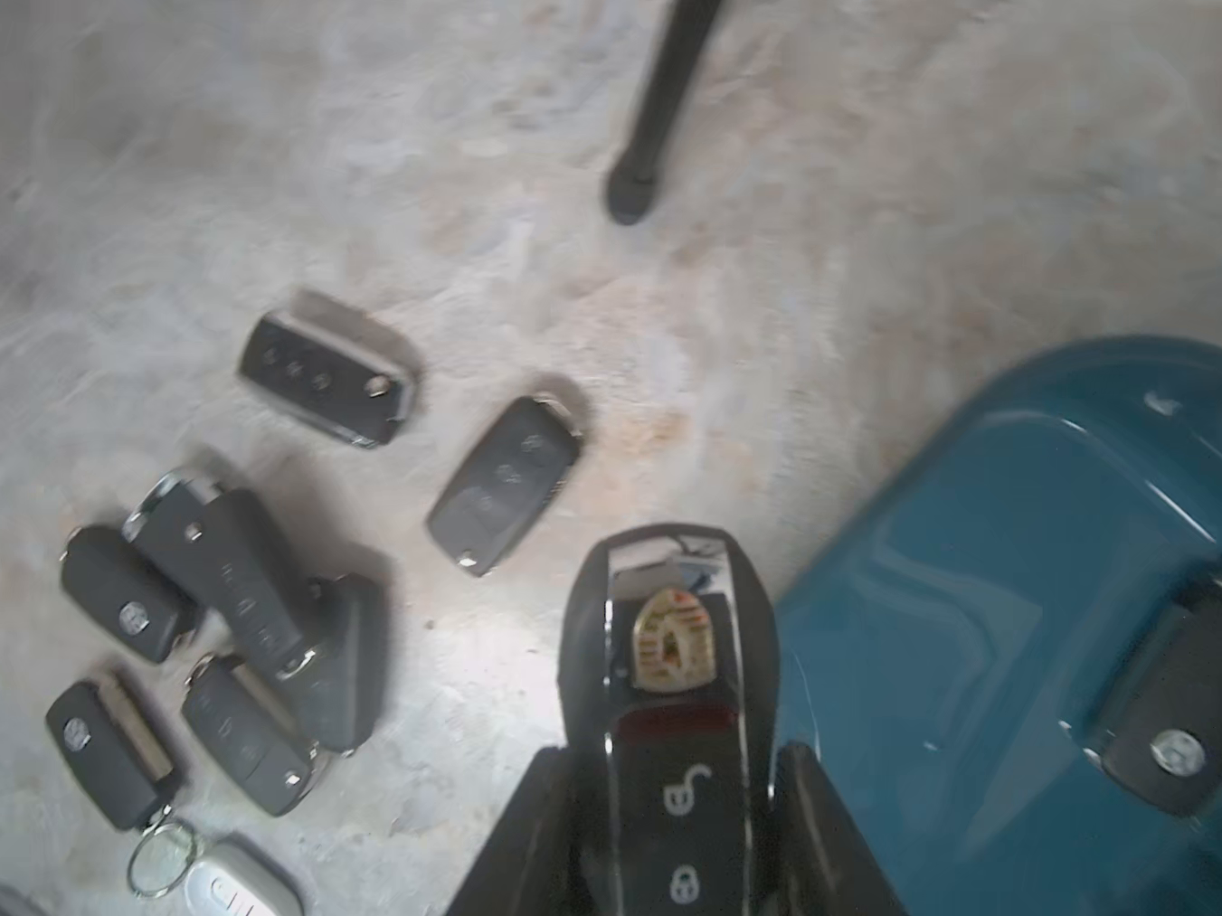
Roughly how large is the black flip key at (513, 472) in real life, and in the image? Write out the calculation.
Real size: about 6.8 cm
Edge pixels: (450, 557), (559, 412)
Apparent size = sqrt((559 - 450)^2 + (557 - 412)^2) = 181 px
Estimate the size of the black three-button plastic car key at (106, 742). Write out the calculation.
Real size: about 6.8 cm
Edge pixels: (70, 687), (156, 818)
Apparent size = sqrt((156 - 70)^2 + (818 - 687)^2) = 157 px
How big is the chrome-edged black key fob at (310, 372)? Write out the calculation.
Real size: about 7.2 cm
Edge pixels: (247, 342), (404, 418)
Apparent size = sqrt((404 - 247)^2 + (418 - 342)^2) = 174 px
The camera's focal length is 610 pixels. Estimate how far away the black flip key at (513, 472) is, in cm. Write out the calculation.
Depth = focal length * real size / apparent size = 610 * 6.8 / 181 = 22.9 cm
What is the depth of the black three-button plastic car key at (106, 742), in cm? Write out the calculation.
Depth = focal length * real size / apparent size = 610 * 6.8 / 157 = 26.4 cm
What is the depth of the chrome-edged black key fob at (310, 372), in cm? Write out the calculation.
Depth = focal length * real size / apparent size = 610 * 7.2 / 174 = 25.2 cm
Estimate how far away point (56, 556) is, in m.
0.295
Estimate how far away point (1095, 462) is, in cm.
19.7
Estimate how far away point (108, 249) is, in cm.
28.3
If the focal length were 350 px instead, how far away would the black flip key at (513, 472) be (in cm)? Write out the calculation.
Depth = focal length * real size / apparent size = 350 * 6.8 / 181 = 13.1 cm
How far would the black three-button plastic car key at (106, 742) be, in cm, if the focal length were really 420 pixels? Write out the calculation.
Depth = focal length * real size / apparent size = 420 * 6.8 / 157 = 18.2 cm
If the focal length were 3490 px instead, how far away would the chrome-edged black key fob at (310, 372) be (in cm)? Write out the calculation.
Depth = focal length * real size / apparent size = 3490 * 7.2 / 174 = 144.4 cm
